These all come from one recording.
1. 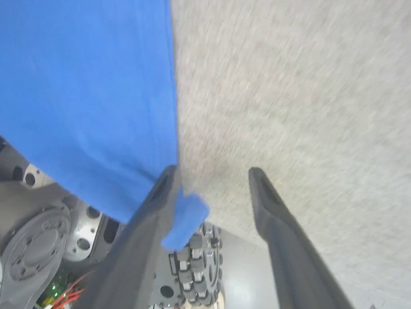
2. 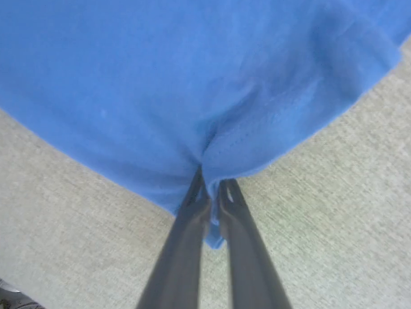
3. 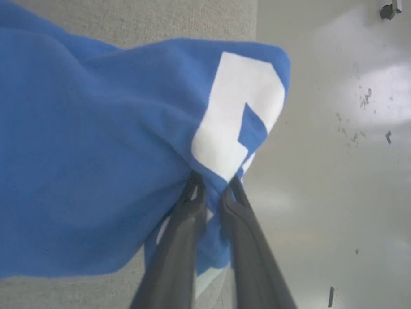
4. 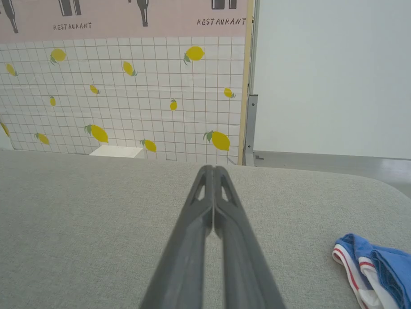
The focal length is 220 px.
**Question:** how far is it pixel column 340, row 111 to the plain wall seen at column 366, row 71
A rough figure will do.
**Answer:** The distance from pixel column 340, row 111 to the plain wall seen at column 366, row 71 is 0.19 m.

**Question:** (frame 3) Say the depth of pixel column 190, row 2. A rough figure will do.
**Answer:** Measured from the camera, pixel column 190, row 2 is 0.19 m away.

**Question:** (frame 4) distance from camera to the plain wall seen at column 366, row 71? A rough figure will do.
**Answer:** The z-distance from the camera to the plain wall seen at column 366, row 71 is 0.93 m.

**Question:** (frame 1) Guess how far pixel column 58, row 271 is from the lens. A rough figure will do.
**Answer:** The distance from the camera to pixel column 58, row 271 is 0.42 m.

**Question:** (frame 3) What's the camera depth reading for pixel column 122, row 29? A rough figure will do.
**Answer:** Relative to the camera, pixel column 122, row 29 sits at a depth of 0.16 m.

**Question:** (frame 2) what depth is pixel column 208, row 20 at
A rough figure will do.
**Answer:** The z-distance from the camera to pixel column 208, row 20 is 0.08 m.

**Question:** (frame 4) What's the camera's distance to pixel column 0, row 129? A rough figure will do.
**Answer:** In camera coordinates, pixel column 0, row 129 has a depth of 1.21 m.

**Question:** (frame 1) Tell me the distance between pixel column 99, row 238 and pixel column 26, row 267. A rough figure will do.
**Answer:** distance from pixel column 99, row 238 to pixel column 26, row 267 is roughly 0.12 m

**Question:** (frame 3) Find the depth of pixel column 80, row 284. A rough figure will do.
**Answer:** Pixel column 80, row 284 lies at roughly 0.15 m from the camera.

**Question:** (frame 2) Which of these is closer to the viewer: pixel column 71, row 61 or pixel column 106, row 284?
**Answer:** Of pixel column 71, row 61 and pixel column 106, row 284, the lower depth value goes to pixel column 71, row 61.

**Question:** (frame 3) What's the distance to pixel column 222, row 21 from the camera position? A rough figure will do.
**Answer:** Pixel column 222, row 21 lies at roughly 0.21 m from the camera.

